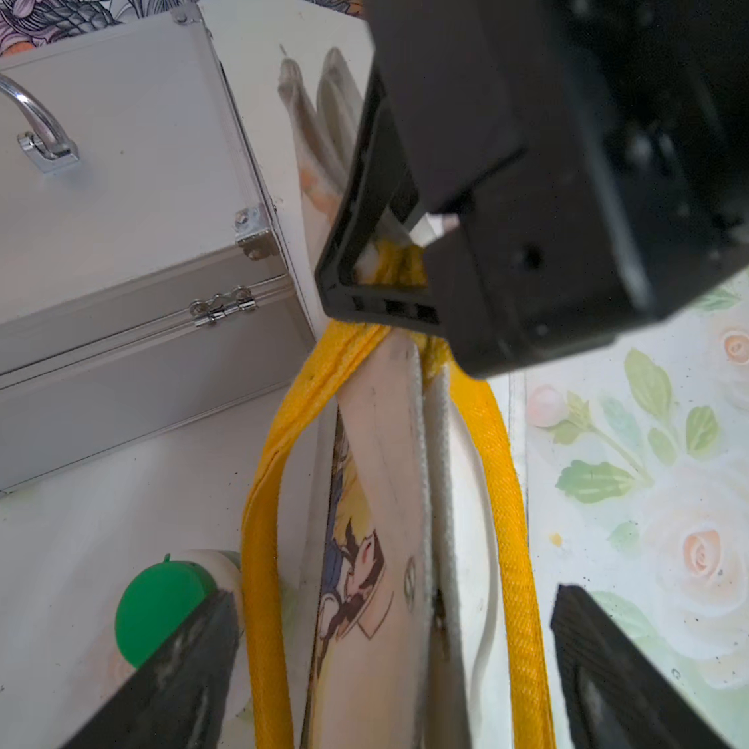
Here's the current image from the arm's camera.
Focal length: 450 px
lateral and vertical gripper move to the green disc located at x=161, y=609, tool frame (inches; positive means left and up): 4.0, -3.4
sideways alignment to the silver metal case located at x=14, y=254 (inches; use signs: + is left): 6.7
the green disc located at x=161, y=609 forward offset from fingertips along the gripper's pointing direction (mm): 65
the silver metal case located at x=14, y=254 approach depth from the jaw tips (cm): 13.6
